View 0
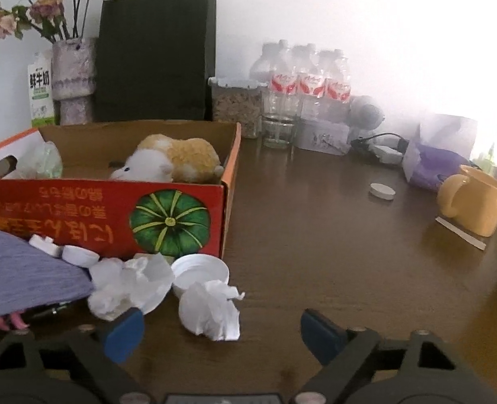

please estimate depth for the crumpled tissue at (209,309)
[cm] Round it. Approx. 16 centimeters
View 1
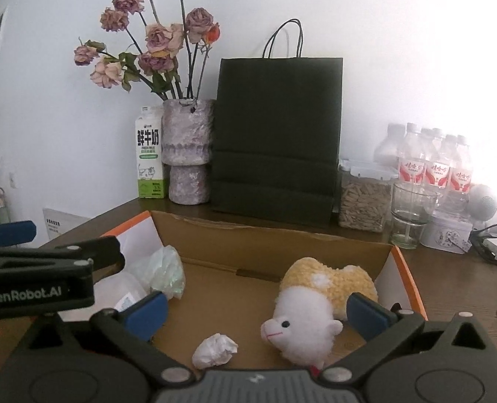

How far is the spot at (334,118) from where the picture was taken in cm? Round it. Approx. 47 centimeters
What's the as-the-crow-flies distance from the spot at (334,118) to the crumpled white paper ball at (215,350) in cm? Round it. Approx. 42 centimeters
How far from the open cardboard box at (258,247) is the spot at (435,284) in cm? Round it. Approx. 28 centimeters
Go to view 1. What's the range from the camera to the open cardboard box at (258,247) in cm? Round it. Approx. 34 centimeters
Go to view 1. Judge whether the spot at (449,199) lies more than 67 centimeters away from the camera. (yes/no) No
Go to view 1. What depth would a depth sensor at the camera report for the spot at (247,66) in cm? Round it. Approx. 51 centimeters
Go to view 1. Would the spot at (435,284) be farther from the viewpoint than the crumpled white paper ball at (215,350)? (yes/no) Yes
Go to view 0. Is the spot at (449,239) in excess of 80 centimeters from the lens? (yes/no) No
